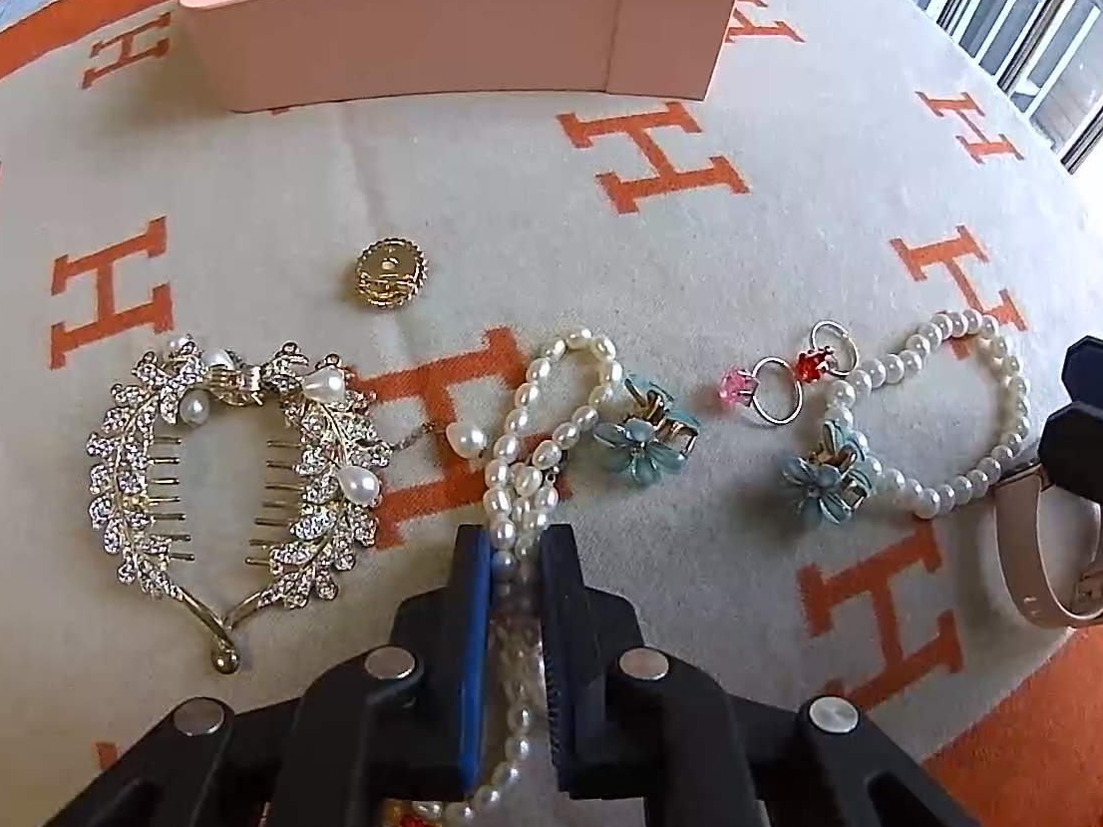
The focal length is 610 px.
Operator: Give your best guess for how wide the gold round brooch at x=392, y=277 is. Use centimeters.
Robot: 2.0 centimeters
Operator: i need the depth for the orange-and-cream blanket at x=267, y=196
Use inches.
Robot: 6.7 inches
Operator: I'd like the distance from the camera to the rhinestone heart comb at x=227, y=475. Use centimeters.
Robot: 13.5 centimeters
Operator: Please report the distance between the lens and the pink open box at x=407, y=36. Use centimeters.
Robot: 16.5 centimeters
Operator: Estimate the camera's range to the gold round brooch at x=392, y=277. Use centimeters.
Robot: 15.2 centimeters
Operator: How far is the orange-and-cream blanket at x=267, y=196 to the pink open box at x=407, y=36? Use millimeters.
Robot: 66 millimeters
